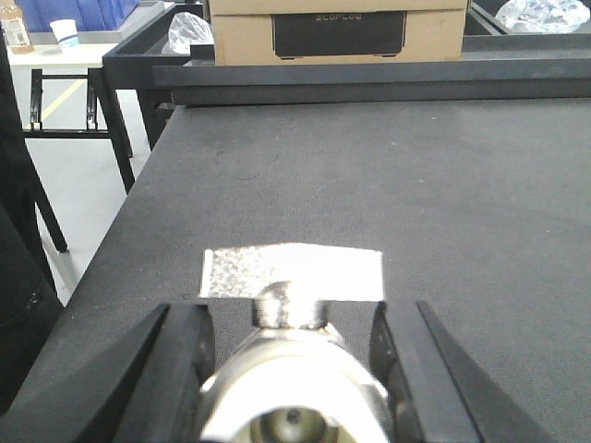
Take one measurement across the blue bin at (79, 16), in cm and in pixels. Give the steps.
True size ≈ 31.8 cm
Edge pixels: (24, 16), (127, 16)
Size in the image = 127 - 24 = 103 px
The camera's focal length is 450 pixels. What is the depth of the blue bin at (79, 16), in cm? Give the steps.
Depth = focal length · true size / size in the image = 450 · 31.8 / 103 = 138.9 cm
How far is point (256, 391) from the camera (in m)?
0.082
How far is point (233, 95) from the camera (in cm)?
89.7
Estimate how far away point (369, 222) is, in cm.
59.1
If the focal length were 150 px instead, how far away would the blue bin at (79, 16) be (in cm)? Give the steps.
Depth = focal length · true size / size in the image = 150 · 31.8 / 103 = 46.3 cm
